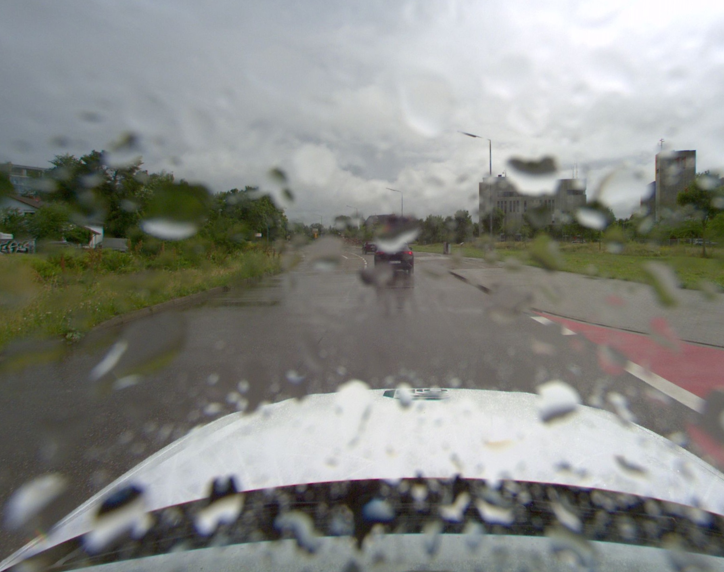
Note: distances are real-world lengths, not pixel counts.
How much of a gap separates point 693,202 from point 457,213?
1836 inches

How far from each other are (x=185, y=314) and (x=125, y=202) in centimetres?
8586

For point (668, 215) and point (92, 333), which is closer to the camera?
point (92, 333)

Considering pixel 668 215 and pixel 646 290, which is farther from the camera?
pixel 668 215

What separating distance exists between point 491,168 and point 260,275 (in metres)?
17.1

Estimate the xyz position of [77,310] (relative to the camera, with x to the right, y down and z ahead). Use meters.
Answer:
(-5.13, 0.38, 8.02)

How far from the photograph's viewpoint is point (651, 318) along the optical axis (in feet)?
21.8

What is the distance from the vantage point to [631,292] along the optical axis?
9.12 m

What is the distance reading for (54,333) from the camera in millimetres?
7203

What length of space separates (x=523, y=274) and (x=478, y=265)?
5.83 meters

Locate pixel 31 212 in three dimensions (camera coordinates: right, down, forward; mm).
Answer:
(-42964, -9997, 56866)

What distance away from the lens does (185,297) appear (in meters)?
11.3

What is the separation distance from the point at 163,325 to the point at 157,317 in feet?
1.26

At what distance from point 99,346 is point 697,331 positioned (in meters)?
10.4

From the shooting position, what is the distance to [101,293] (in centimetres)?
954

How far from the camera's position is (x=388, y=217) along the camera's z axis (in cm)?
5559

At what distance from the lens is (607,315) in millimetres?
7100

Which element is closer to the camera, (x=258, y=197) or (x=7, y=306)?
(x=7, y=306)

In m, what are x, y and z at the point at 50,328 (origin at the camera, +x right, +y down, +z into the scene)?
(-4.98, 0.62, 7.20)

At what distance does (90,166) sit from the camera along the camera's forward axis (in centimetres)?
8342

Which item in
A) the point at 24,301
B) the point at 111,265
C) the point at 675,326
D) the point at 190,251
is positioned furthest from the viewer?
the point at 190,251

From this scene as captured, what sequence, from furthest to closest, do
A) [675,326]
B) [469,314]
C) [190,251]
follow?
[190,251]
[469,314]
[675,326]

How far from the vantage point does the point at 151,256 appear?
17370 millimetres
